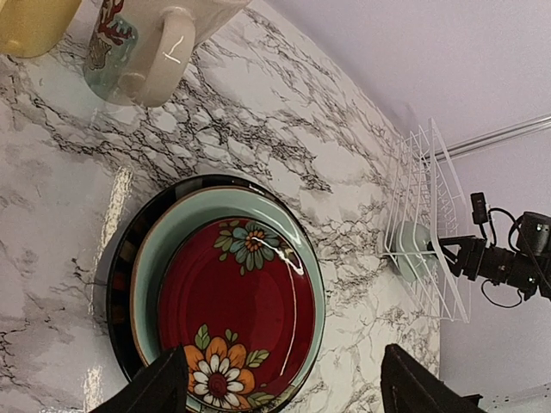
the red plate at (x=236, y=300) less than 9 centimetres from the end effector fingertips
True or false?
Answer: false
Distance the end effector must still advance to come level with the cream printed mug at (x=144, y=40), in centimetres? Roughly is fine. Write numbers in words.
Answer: eleven centimetres
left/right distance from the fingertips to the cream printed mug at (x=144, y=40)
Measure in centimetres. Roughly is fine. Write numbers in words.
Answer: left by eight centimetres
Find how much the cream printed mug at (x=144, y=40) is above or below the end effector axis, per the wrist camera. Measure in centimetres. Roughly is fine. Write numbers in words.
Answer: up by twelve centimetres
